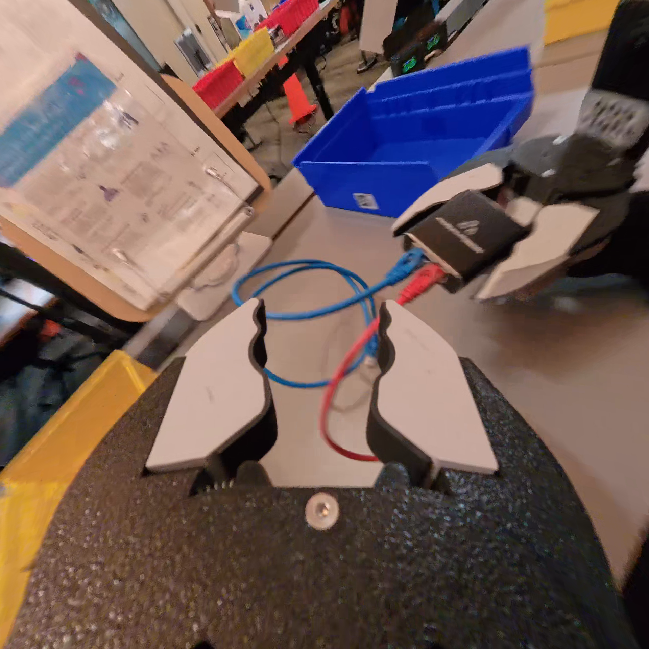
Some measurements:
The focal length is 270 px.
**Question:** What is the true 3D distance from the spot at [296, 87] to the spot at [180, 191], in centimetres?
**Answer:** ~337.8 centimetres

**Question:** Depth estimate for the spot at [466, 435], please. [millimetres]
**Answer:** It's roughly 66 millimetres from the lens.

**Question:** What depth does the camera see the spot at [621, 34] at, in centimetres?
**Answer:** The spot at [621, 34] sits about 14.6 centimetres away.

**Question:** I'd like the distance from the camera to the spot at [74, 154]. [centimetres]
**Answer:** Looks like 38.4 centimetres.

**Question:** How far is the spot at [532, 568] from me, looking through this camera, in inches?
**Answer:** I'd estimate 1.7 inches.

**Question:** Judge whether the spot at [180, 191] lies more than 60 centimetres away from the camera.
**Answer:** Nope.

